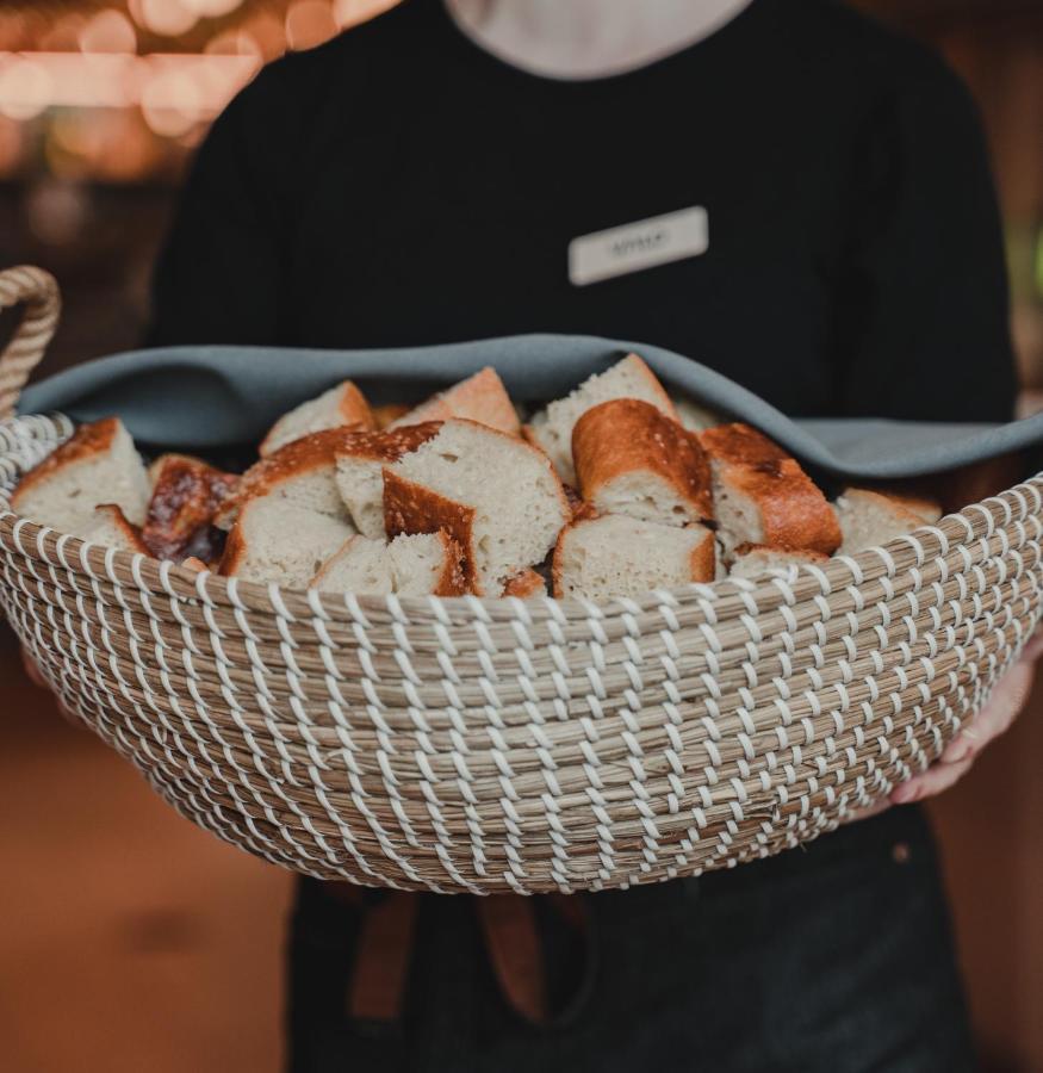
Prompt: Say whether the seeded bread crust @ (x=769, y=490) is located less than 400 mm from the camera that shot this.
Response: no

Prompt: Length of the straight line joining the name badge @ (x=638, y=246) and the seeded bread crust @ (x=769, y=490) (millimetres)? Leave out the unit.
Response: 244

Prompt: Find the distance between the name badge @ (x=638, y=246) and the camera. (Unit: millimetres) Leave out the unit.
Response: 957

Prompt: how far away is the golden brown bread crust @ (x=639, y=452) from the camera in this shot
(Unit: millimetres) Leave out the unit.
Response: 750

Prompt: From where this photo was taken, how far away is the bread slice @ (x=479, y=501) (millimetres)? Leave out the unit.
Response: 735

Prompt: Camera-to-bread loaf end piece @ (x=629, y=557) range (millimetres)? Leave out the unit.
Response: 726

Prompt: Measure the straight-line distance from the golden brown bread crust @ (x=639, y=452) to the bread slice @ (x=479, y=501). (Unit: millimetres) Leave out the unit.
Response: 70

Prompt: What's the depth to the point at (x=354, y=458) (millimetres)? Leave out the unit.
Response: 758

